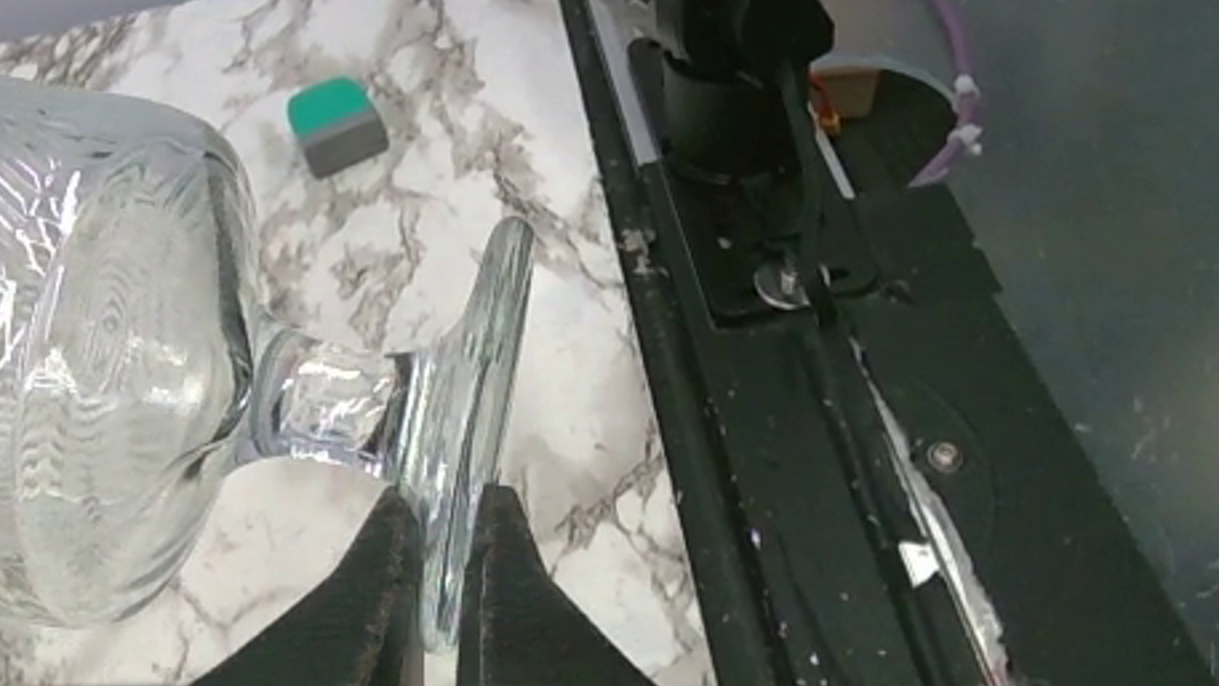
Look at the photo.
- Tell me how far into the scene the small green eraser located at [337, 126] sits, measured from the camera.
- Somewhere near 533 mm.
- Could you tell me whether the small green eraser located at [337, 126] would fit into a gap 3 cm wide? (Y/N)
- N
